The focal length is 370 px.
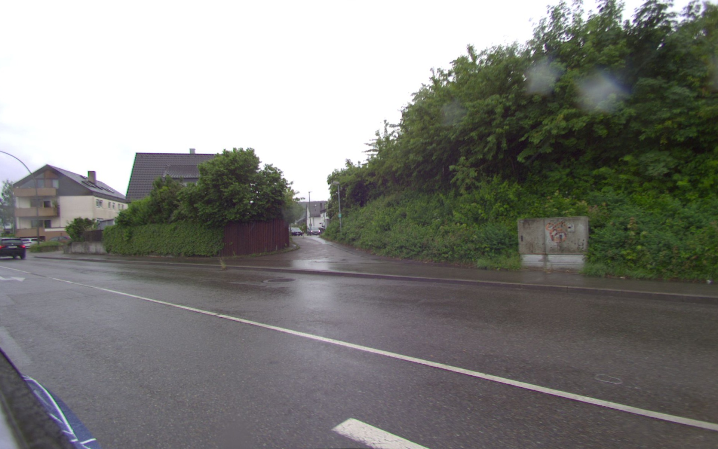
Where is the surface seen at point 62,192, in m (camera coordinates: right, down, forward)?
(-40.78, -4.25, 52.32)

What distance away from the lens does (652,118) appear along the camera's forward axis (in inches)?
460

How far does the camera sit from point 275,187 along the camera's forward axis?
61.0 feet

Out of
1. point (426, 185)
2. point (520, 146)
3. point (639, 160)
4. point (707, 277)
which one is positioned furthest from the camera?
point (426, 185)

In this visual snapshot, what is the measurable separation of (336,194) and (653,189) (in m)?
21.0

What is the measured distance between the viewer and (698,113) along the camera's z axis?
11241 millimetres

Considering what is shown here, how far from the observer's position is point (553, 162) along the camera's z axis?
1345 cm

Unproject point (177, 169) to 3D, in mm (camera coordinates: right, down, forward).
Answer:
(-16481, -4871, 34990)

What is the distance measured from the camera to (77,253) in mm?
30090

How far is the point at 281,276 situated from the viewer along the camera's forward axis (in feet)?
41.7

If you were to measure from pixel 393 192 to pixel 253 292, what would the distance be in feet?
32.4

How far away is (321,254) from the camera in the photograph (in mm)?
18699

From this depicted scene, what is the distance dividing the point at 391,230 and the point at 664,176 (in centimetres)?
1021

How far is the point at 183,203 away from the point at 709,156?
2210 cm

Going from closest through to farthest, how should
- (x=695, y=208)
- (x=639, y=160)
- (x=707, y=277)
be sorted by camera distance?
(x=707, y=277), (x=695, y=208), (x=639, y=160)

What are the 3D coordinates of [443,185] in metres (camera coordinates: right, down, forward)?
(4.42, -1.83, 18.27)

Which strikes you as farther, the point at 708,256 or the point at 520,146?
the point at 520,146

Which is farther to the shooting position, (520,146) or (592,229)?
(520,146)

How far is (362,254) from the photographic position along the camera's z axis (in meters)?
18.1

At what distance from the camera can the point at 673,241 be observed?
31.5 ft

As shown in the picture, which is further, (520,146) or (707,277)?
(520,146)

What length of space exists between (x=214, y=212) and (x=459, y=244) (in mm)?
11846

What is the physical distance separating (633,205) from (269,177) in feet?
49.3
